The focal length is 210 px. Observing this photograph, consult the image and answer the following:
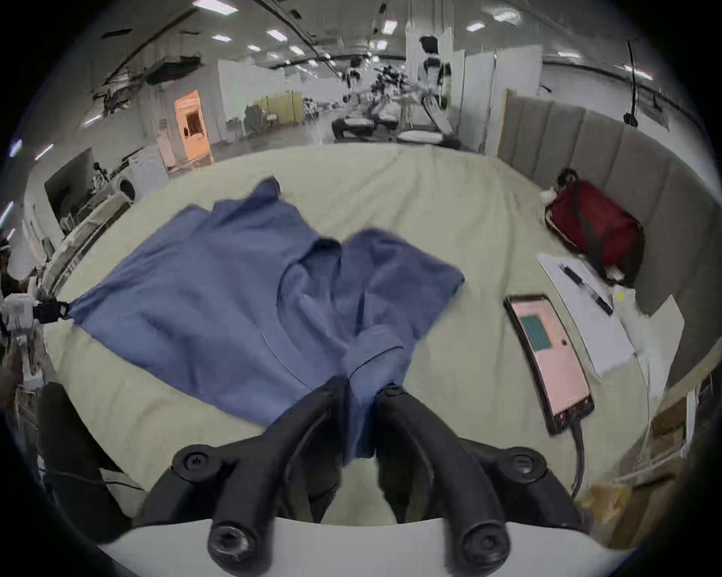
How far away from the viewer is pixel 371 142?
9.011 ft

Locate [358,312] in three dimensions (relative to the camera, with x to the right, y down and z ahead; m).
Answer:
(-0.002, 0.021, 0.191)

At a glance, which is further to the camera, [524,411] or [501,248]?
[501,248]

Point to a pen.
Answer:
(586,289)

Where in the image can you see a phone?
(547, 359)

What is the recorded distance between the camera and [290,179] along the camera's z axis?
481 mm

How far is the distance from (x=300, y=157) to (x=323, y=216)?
49.9 centimetres

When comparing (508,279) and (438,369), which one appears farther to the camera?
(508,279)

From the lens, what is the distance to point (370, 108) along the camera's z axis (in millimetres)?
3464

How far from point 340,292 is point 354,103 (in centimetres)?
385.9

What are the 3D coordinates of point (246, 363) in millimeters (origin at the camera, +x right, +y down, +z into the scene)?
(-89, 58, 144)

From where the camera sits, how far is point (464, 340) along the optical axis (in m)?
0.187

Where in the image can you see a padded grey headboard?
[610, 157]

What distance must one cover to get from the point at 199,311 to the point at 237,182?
1.655 ft

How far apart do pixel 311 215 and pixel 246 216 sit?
12.1 cm

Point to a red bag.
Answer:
(593, 229)

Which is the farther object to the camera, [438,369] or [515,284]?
[515,284]

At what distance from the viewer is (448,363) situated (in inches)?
6.80

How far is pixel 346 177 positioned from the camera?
1.531ft

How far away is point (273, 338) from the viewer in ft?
0.520

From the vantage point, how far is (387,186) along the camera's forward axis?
1.379 feet
